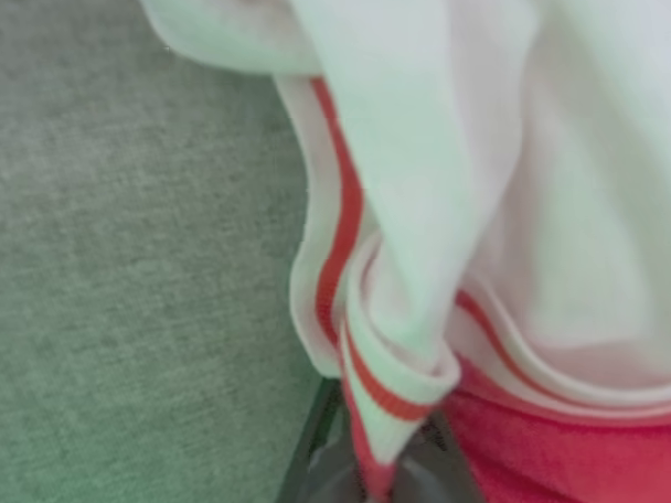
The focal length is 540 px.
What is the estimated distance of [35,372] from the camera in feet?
0.306

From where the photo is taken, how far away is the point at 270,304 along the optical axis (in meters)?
0.094

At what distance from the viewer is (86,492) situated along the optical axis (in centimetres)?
9.4

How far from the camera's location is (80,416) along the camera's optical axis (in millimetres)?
94

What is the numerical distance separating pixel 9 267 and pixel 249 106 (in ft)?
0.156

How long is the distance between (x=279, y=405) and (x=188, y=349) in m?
0.018

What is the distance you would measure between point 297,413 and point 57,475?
42mm

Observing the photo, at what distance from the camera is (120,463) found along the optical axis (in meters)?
0.094

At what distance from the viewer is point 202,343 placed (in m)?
0.094

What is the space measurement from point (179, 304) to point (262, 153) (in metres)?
0.029

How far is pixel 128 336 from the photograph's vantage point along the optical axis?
9.3 cm

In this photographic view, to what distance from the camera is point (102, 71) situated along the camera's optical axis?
0.093m

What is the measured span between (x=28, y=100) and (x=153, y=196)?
0.025 meters

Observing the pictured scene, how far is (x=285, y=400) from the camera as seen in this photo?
9.4cm

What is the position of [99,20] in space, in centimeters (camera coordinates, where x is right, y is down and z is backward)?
(-3.8, -3.7, -9.3)

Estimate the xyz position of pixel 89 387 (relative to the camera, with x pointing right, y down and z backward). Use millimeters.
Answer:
(-41, 23, -93)

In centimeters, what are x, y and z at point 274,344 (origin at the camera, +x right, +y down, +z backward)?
(-1.1, 1.6, -9.4)
